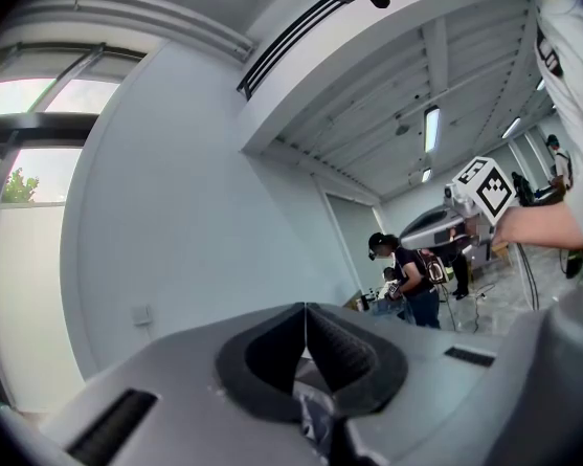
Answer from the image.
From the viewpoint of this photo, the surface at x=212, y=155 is 106 centimeters away.
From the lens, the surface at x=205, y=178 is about 96 centimeters away.
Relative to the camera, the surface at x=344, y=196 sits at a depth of 286 centimeters.
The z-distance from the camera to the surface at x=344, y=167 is 246 centimeters.
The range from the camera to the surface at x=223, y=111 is 129 centimeters.
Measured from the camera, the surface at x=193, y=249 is 78 centimeters away.
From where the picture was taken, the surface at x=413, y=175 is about 334 centimeters away.
